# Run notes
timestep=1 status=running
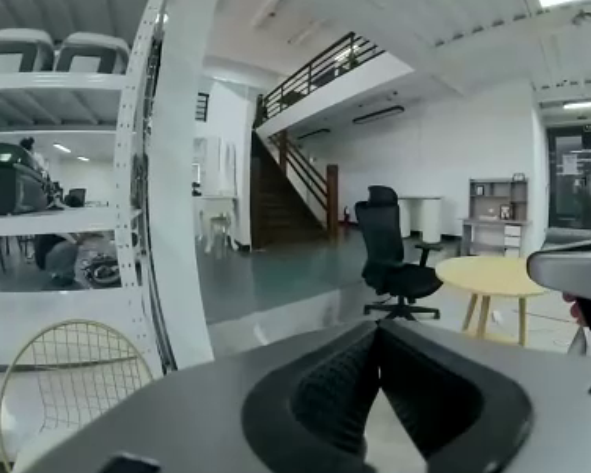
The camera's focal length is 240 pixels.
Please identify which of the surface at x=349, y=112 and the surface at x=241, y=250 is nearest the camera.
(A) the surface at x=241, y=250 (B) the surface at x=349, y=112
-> (A) the surface at x=241, y=250
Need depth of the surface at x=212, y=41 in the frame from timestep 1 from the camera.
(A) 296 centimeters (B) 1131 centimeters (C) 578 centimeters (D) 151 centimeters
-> (C) 578 centimeters
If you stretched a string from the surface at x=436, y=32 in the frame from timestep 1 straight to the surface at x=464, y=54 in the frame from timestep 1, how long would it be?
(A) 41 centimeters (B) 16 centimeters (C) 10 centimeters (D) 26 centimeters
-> (A) 41 centimeters
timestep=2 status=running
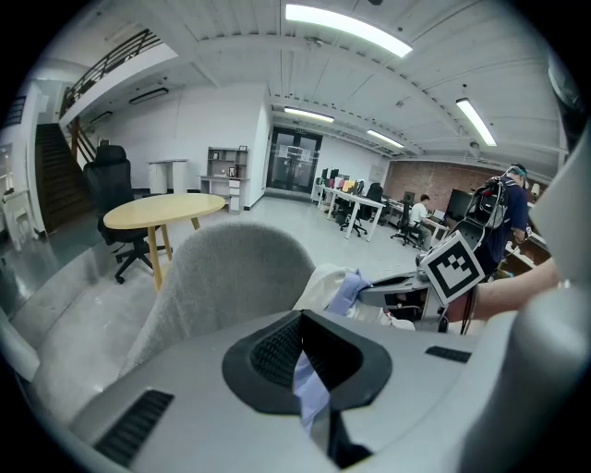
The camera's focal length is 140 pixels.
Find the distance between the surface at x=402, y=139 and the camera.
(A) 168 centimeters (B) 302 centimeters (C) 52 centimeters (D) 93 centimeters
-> (B) 302 centimeters
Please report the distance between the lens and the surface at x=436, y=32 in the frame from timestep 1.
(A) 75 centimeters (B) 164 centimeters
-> (B) 164 centimeters
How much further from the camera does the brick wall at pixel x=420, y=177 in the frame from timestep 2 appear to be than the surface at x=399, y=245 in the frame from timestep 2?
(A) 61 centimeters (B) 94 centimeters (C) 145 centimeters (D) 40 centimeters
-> (A) 61 centimeters
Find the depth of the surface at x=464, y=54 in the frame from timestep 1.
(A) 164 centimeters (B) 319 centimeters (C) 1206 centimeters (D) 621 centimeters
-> (A) 164 centimeters
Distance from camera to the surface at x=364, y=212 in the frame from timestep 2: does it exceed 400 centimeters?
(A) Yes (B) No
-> (B) No
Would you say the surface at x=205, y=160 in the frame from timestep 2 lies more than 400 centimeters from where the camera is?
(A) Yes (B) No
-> (B) No
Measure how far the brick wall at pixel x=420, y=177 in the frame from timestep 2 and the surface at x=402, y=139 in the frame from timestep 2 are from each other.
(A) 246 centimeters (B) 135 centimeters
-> (B) 135 centimeters
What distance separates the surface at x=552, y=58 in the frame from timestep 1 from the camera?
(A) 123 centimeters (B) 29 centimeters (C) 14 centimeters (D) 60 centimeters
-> (A) 123 centimeters
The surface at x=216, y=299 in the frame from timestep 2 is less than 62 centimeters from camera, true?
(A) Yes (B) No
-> (A) Yes
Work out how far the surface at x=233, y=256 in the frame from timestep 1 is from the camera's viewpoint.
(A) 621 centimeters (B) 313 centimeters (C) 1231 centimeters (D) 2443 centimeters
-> (B) 313 centimeters
